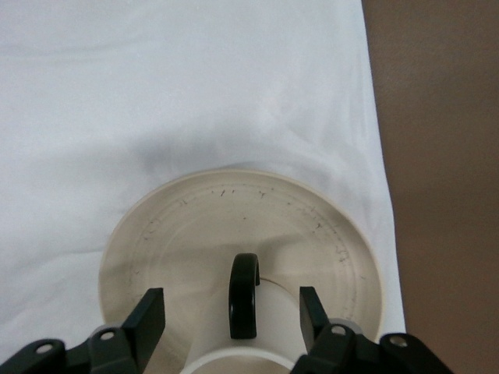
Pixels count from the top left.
left or right of the gripper, the mug at pixel 265,327? Answer: Horizontally, the mug at pixel 265,327 is offset from the gripper to the right.
Sideways and up-down adjustment to point the claw at the gray plate at pixel 179,225? Answer: Lining up the fingers on the gray plate at pixel 179,225 means moving them 4.6 cm to the left and 2.1 cm up.
How far forward until the jaws are level with the gray plate at pixel 179,225? Answer: Depth-wise, along the approach, the gray plate at pixel 179,225 lies in front of the fingers by 8.1 cm.
Along the gripper frame's vertical axis, how far is the mug at pixel 265,327 from where the gripper points? Answer: In the gripper frame, the vertical correction needed to align with the mug at pixel 265,327 is 3.1 cm down.
